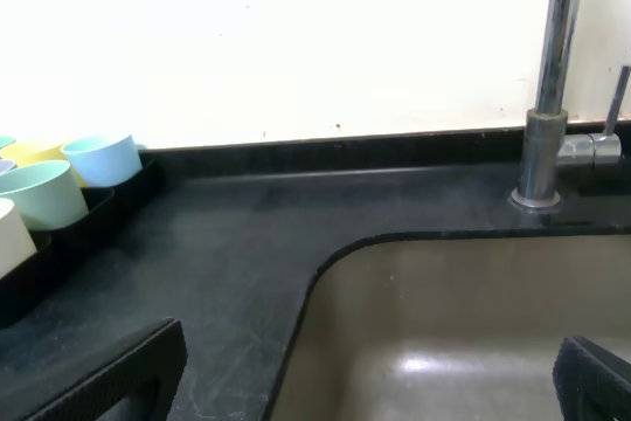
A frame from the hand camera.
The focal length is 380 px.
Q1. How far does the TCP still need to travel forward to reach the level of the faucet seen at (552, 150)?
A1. Roughly 11.3 in ahead of the tips.

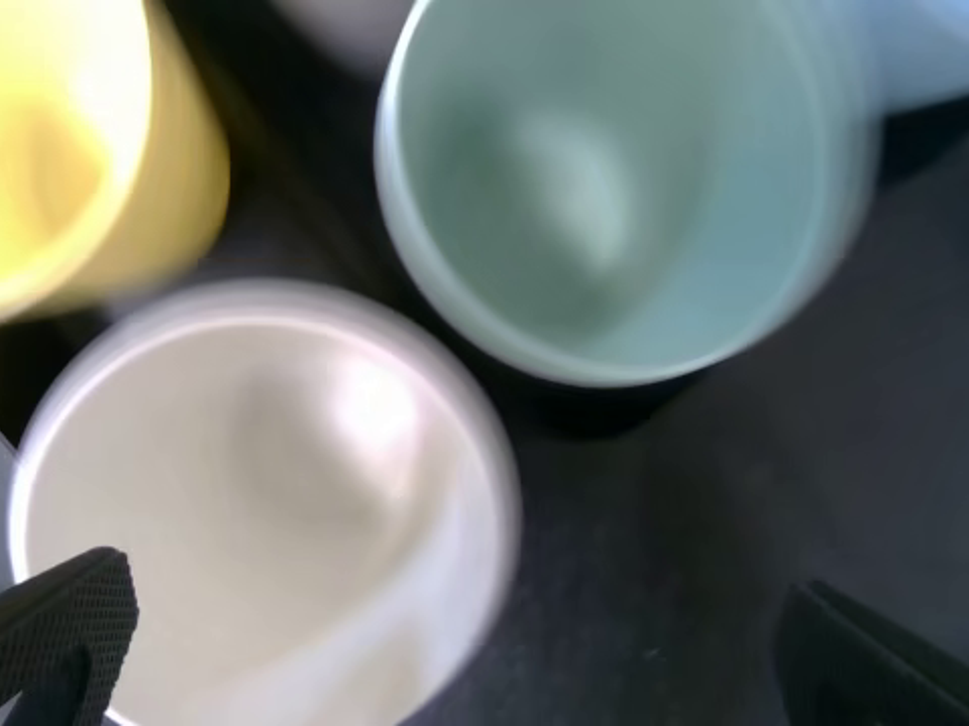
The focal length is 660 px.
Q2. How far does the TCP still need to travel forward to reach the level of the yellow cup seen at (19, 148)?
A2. Roughly 4.1 in ahead of the tips.

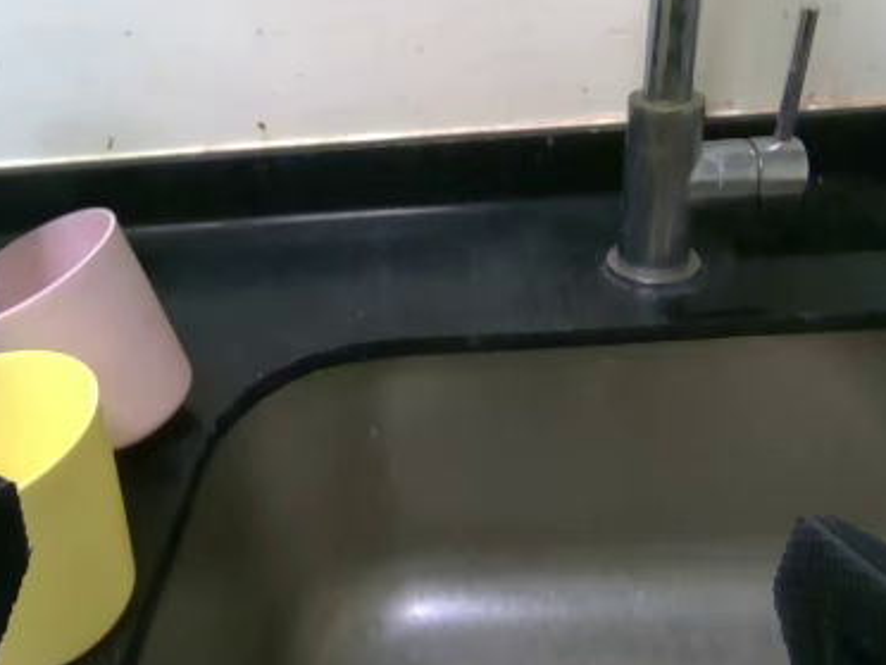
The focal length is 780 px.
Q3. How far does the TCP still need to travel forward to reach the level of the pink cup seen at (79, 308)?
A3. Roughly 6.9 in ahead of the tips.

